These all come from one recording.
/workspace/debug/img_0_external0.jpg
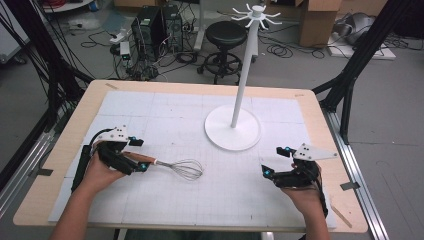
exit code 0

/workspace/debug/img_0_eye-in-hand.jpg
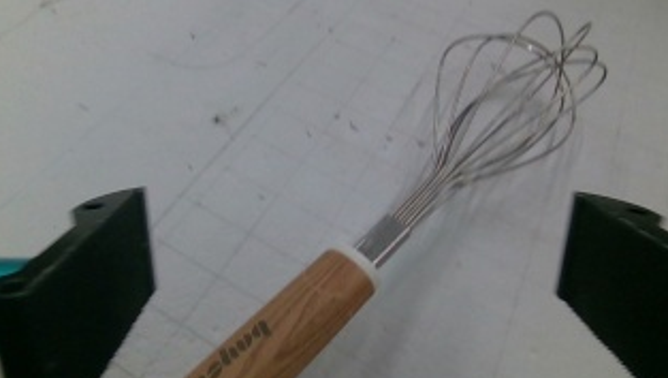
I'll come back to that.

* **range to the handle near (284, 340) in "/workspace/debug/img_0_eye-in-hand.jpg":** 5.0 inches
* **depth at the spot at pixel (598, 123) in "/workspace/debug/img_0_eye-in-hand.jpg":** 9.2 inches
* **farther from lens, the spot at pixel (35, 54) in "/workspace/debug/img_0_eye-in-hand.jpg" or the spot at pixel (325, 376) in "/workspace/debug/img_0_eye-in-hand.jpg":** The spot at pixel (35, 54) in "/workspace/debug/img_0_eye-in-hand.jpg"
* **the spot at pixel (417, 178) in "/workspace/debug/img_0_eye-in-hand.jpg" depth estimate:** 7.7 inches
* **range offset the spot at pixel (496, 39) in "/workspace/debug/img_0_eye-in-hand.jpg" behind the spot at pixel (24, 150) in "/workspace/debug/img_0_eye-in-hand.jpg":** 3.5 inches
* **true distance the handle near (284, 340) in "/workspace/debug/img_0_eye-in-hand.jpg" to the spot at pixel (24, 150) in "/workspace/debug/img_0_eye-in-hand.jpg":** 5.1 inches
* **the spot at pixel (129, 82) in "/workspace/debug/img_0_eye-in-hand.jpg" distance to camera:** 8.0 inches
